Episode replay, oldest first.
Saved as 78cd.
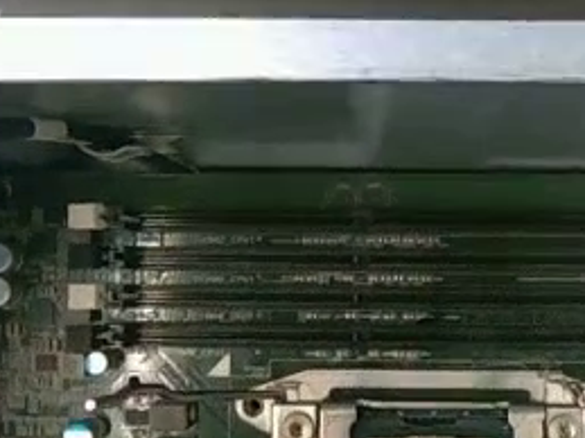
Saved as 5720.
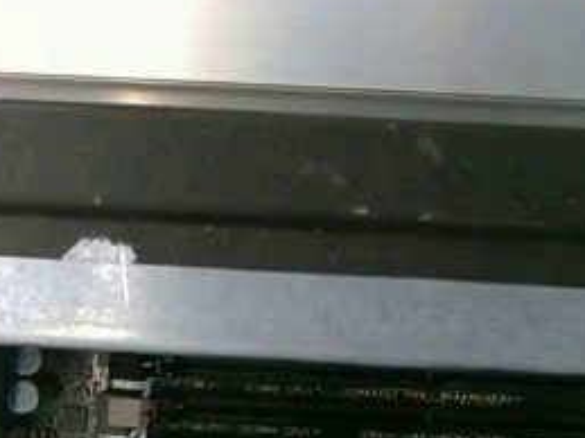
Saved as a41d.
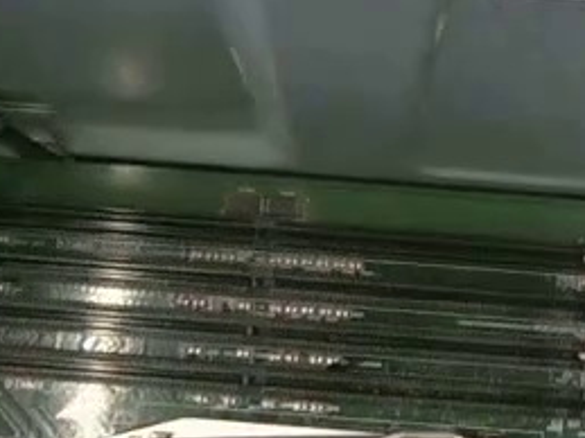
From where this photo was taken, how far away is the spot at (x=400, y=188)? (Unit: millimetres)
192 mm
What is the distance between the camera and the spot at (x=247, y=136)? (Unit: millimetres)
181 mm
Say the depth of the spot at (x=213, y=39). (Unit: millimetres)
124 mm
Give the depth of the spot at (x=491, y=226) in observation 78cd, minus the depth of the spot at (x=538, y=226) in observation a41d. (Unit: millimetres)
47 mm
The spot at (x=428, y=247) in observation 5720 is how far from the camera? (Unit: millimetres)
67 mm
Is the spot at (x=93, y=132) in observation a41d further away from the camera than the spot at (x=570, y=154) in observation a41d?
Yes
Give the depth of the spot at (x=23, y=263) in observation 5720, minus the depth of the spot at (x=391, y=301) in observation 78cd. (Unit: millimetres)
-167 mm
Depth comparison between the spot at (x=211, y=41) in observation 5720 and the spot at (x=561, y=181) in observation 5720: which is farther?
The spot at (x=211, y=41) in observation 5720
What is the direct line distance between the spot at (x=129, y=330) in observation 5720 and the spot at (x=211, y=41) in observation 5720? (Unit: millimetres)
185 mm
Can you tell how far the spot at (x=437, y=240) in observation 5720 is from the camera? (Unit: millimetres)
67 mm
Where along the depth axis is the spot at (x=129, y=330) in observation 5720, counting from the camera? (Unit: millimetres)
69 mm
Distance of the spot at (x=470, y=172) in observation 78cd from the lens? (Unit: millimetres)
234 mm
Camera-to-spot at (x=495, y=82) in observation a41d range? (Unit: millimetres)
125 mm
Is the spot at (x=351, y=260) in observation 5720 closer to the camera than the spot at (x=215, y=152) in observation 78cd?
Yes
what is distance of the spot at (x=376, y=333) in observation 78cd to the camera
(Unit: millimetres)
237 mm
